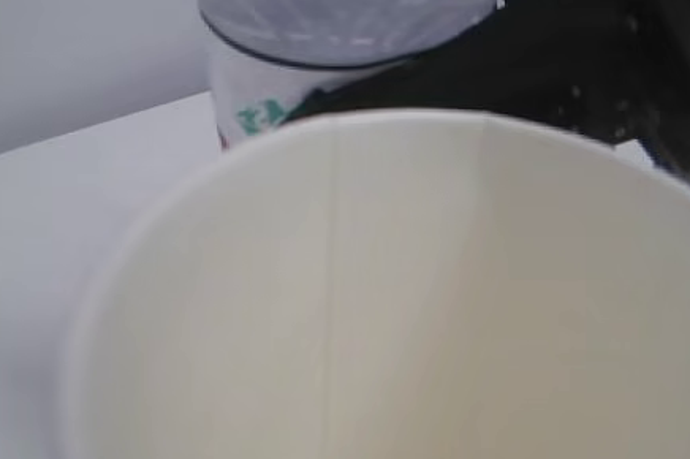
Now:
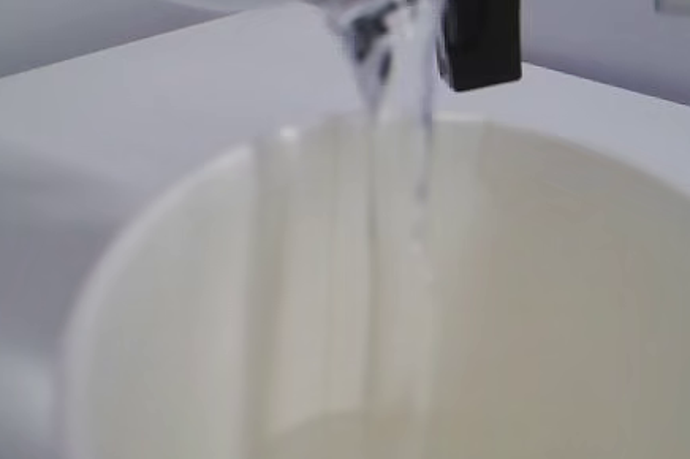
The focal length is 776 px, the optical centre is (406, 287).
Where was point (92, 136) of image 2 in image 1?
[156, 188]
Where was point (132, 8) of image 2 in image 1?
[183, 67]
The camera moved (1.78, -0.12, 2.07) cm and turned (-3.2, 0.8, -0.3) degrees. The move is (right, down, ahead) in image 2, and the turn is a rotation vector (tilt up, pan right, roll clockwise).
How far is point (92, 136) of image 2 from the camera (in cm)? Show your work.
In image 1: (156, 188)
Lens distortion: small
Corrected for the turn = (156, 188) rotated by (3.2, -0.8, 0.3) degrees = (142, 142)
Disparity in x = 142 - 92 = 50 px
Pixels from centre = 142 - 406 = -264 px
Depth = (focal length · move right - pixels from centre · move ahead) / disparity = (776 · 1.78 - (-264) · 2.07) / 50 = (1381.28 - (-546.48)) / 50 = 1927.76 / 50 = 38.6 cm
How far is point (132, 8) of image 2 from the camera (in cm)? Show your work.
In image 1: (183, 67)
Lens distortion: small
Corrected for the turn = (183, 67) rotated by (3.2, -0.8, 0.3) degrees = (168, 17)
Disparity in x = 168 - 132 = 36 px
Pixels from centre = 168 - 406 = -238 px
Depth = (focal length · move right - pixels from centre · move ahead) / disparity = (776 · 1.78 - (-238) · 2.07) / 36 = (1381.28 - (-492.66)) / 36 = 1873.94 / 36 = 52.1 cm
